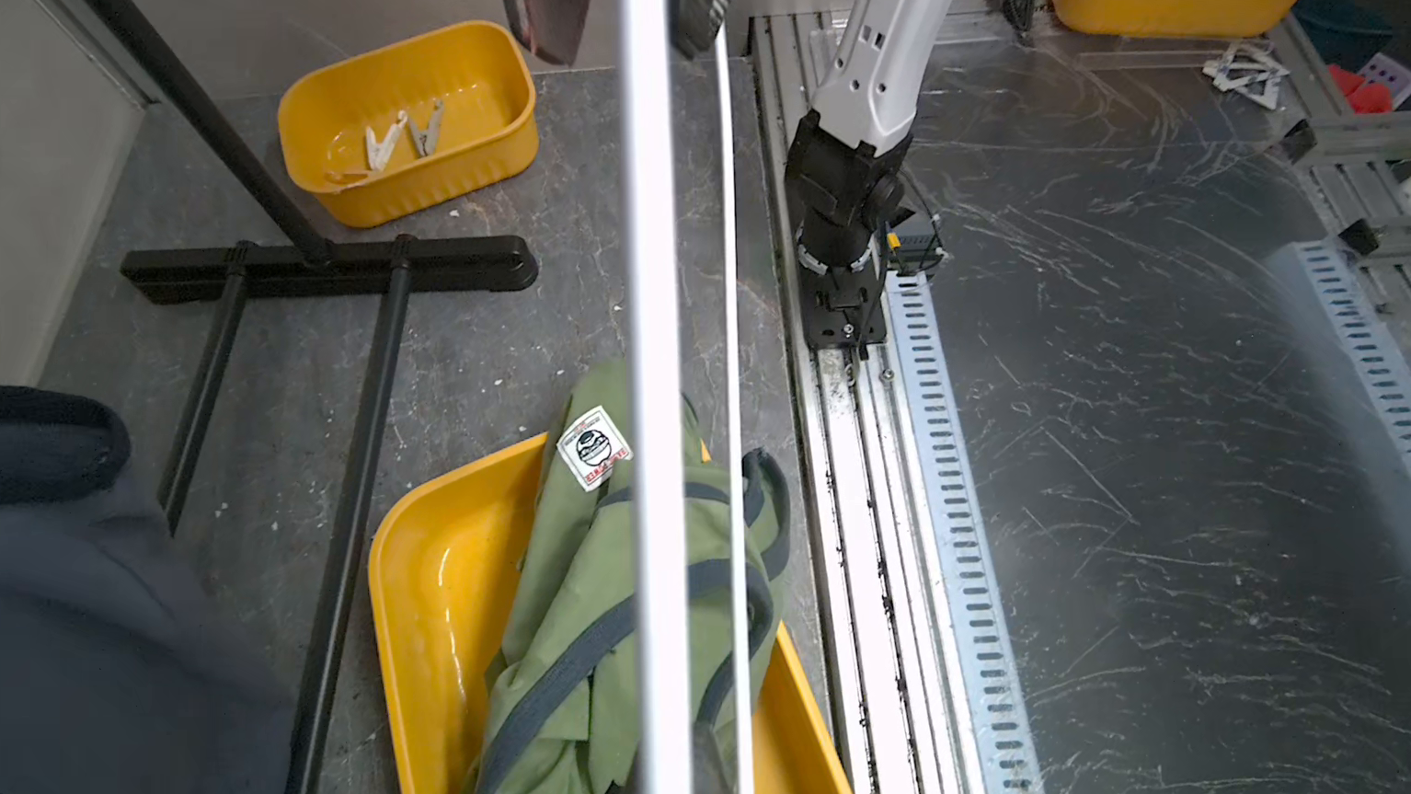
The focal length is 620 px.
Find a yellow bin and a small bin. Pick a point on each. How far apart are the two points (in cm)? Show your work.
Yellow bin: at (460, 66), depth ~ 68.2 cm
Small bin: at (1152, 5), depth ~ 64.4 cm
Difference across the image ~ 73.8 cm
Depth difference = 68.2 - 64.4 = 3.8 cm
Total distance = sqrt(difference across the image**2 + depth difference**2) = sqrt(73.8**2 + 3.8**2) = 73.9 cm
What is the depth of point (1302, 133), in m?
0.603
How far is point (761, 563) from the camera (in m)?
0.364
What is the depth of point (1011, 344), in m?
0.546
